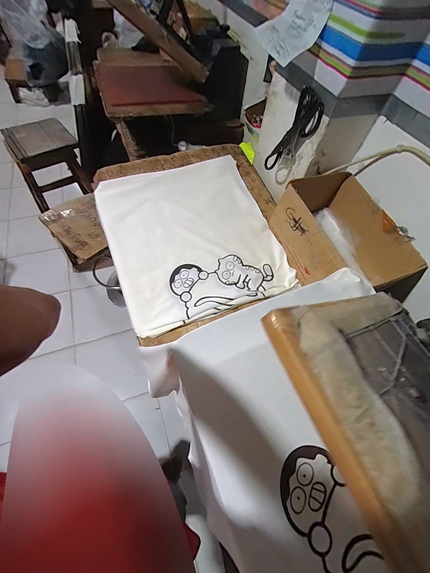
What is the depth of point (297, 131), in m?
0.678
